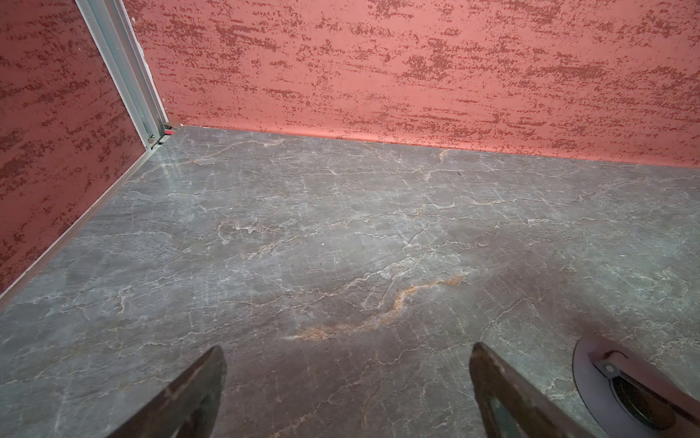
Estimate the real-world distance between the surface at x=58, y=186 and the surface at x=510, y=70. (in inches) roughly 24.3 inches
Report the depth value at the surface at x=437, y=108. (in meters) Approximately 0.416 meters.
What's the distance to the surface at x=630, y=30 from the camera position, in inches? Its depth is about 13.7 inches.
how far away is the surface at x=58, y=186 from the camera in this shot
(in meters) Around 0.282 meters.
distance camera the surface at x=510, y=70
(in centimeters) Depth: 37.9 centimeters.
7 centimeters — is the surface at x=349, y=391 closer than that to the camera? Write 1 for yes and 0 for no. 0
